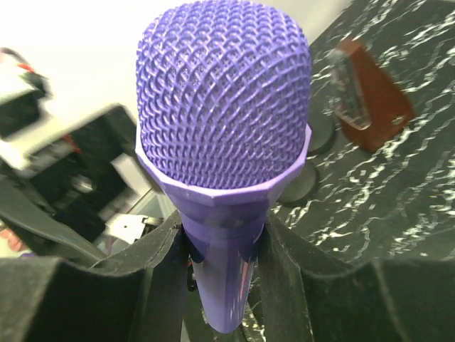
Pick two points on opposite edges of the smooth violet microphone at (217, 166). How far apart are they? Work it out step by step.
Actual size ≈ 4.2 cm
Endpoints: (143, 166), (302, 166)
Size in the image = 302 - 143 = 159 px
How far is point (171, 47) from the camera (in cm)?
5.8
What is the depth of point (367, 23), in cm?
67.4
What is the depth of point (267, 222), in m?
0.114
